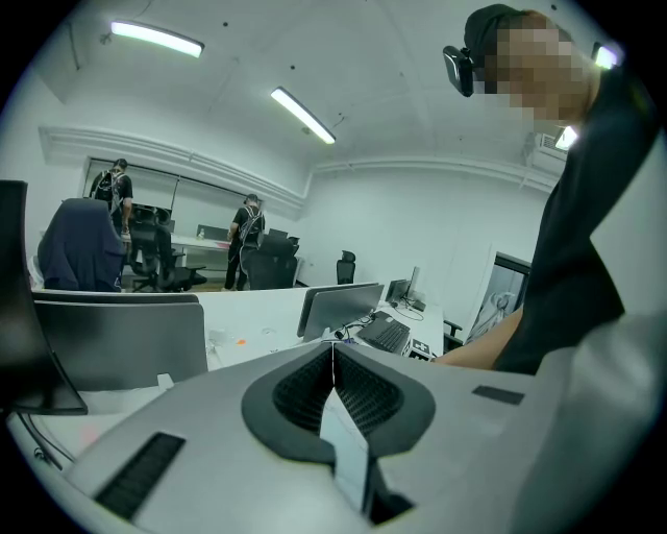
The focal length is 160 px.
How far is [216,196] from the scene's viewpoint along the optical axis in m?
2.613

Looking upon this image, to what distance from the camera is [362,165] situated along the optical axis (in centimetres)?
273.3

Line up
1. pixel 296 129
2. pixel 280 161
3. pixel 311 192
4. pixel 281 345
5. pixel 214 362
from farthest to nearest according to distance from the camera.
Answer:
pixel 311 192, pixel 280 161, pixel 296 129, pixel 281 345, pixel 214 362

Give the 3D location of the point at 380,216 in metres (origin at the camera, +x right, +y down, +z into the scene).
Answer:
(0.897, -0.939, 2.790)

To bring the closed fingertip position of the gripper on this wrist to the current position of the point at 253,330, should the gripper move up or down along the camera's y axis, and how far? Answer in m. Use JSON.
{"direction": "down", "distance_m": 0.232}

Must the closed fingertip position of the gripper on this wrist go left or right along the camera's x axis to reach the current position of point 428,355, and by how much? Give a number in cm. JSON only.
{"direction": "right", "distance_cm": 23.9}

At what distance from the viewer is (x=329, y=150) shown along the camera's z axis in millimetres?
3160

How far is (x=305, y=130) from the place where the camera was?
2103mm

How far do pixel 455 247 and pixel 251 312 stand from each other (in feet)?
8.803

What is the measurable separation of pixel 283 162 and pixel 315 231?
1807 mm

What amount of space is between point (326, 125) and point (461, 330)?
389.3 cm

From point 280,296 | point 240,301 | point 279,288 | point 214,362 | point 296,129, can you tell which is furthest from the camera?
point 296,129

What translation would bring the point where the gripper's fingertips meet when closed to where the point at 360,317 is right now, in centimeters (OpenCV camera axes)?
(18.4, 30.4, 95.6)

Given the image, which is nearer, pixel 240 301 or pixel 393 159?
pixel 240 301

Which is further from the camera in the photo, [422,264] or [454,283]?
[422,264]

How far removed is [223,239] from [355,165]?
304.6 cm

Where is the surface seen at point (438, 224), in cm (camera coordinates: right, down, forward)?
(168.6, -67.2, 220.1)

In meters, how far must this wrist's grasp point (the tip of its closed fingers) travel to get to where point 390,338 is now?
0.867

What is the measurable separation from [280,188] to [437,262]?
10.346 feet

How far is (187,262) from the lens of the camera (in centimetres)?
241.4

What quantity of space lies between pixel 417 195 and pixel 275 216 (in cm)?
314.7

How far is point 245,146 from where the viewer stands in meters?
2.472

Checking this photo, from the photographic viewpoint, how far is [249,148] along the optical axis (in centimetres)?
254.5

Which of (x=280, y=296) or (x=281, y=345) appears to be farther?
(x=280, y=296)

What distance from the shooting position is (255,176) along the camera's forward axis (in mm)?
2404

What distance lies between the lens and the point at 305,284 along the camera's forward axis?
3810 millimetres

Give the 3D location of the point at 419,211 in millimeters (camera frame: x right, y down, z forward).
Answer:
(1461, -937, 2380)
